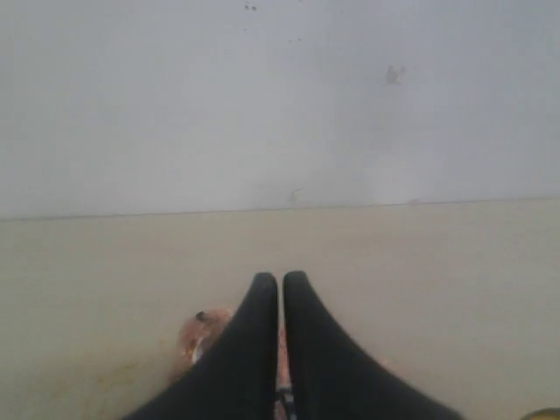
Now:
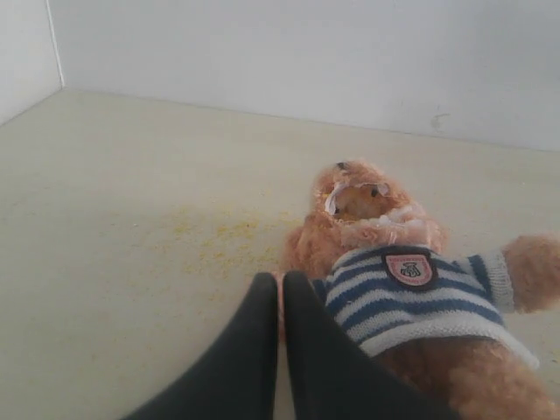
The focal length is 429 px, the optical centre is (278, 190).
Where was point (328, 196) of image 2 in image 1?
[193, 351]
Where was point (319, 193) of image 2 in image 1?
[185, 351]
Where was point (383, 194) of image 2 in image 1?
hidden
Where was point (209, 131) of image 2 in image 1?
[75, 253]
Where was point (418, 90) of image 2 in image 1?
[272, 174]
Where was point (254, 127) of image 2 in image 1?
[123, 235]
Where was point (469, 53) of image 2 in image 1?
[306, 141]
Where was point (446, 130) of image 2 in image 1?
[303, 201]
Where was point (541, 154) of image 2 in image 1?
[382, 206]
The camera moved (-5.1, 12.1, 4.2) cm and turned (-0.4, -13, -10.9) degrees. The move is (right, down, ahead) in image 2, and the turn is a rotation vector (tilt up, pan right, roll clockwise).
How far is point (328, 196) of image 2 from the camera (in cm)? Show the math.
Same point in image 1: (193, 351)
Lens distortion: small
With the camera's turn undone = (193, 351) rotated by (0.4, 13, 10.9) degrees = (263, 334)
Parallax in y = 334 - 196 = 138 px
Pixels from centre = 334 - 190 = 144 px
Depth = (focal length × move down - pixels from centre × move ahead) / parallax = (429 × 12.1 - 144 × 4.2) / 138 = (5190.9 - 604.8) / 138 = 4586.1 / 138 = 33.2 cm
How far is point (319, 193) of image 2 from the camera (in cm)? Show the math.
Same point in image 1: (185, 351)
Lens distortion: small
With the camera's turn undone = (185, 351) rotated by (0.4, 13, 10.9) degrees = (256, 332)
Parallax in y = 332 - 193 = 139 px
Pixels from centre = 332 - 190 = 142 px
Depth = (focal length × move down - pixels from centre × move ahead) / parallax = (429 × 12.1 - 142 × 4.2) / 139 = (5190.9 - 596.4) / 139 = 4594.5 / 139 = 33.1 cm
